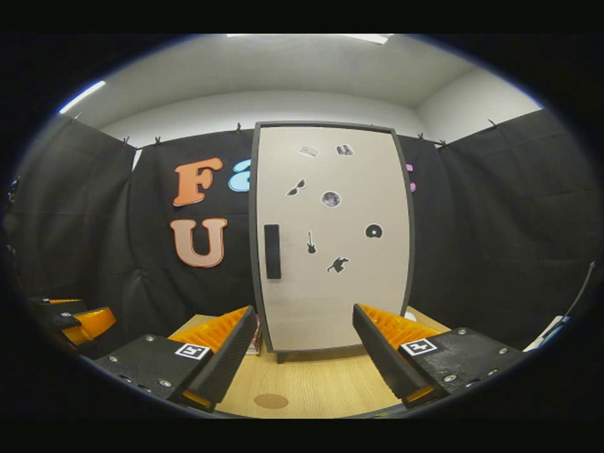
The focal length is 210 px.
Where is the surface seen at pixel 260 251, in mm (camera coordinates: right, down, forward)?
(-94, 63, 442)

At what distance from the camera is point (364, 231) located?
1.497 feet

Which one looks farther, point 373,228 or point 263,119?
point 263,119

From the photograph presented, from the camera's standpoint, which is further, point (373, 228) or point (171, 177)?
point (171, 177)

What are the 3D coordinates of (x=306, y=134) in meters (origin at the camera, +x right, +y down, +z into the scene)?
(0.013, -0.281, 0.488)

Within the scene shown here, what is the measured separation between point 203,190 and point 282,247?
71.0 cm

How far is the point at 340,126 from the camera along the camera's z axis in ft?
1.659

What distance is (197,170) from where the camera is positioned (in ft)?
3.049

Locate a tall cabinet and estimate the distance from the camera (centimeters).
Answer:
(330,239), 45.3 centimeters

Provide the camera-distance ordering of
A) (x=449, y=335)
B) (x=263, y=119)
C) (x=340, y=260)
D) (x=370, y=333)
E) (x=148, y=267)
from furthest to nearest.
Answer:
(x=263, y=119) > (x=148, y=267) > (x=340, y=260) > (x=370, y=333) > (x=449, y=335)

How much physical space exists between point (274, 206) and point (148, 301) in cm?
99.1

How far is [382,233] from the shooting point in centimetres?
45.7

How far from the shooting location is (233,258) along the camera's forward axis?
0.906 m

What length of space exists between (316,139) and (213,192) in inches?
25.73

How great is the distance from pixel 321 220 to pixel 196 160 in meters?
0.872

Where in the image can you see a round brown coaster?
(271, 401)

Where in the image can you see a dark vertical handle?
(272, 251)

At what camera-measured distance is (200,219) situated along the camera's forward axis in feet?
2.965

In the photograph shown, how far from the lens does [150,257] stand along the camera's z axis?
31.97 inches

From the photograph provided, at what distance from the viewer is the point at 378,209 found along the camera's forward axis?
1.513ft
